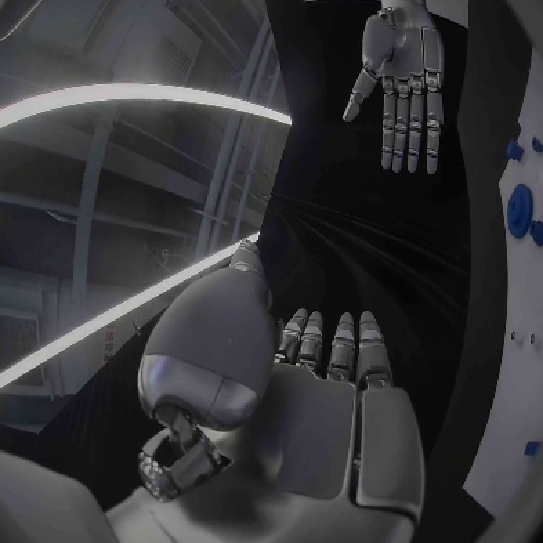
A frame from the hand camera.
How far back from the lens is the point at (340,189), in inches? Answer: about 44.4 in
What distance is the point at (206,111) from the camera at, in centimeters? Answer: about 191.1 cm
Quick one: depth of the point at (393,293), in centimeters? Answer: about 79.6 cm
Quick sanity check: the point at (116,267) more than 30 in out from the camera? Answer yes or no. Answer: yes
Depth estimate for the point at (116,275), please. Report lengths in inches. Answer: about 72.2 in
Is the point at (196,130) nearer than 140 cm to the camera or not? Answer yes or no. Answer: no
